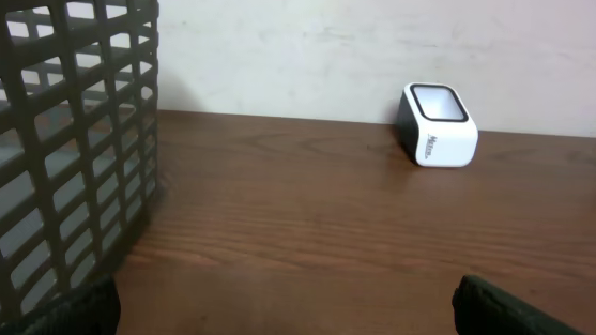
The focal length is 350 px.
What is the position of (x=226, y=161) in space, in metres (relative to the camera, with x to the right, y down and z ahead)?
(-0.098, -0.009, 0.472)

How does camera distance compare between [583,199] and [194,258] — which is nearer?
[194,258]

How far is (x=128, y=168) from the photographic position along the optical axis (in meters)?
0.28

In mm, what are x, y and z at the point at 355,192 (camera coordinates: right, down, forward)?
(72, 31, 441)

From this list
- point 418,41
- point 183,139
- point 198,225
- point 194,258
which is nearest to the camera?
point 194,258

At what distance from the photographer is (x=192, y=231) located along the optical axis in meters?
0.35

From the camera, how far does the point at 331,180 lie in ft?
1.51

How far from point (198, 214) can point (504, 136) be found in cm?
56.4

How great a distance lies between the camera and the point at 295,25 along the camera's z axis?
543mm

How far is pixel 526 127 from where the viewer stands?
65.5 centimetres

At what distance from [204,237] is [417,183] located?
0.29 meters

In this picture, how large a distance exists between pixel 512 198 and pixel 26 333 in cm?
52.5

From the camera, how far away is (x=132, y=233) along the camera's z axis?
331 mm

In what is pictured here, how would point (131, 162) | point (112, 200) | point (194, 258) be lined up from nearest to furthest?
1. point (112, 200)
2. point (131, 162)
3. point (194, 258)

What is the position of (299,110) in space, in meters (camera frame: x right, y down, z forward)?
(0.001, -0.100, 0.616)

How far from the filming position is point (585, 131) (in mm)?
664

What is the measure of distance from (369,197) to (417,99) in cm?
18.6

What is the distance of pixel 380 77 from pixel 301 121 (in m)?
0.15

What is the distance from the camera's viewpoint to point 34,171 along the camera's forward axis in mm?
164

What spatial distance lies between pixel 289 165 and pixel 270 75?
18.4 centimetres

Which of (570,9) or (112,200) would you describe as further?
(570,9)

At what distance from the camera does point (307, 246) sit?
1.145ft
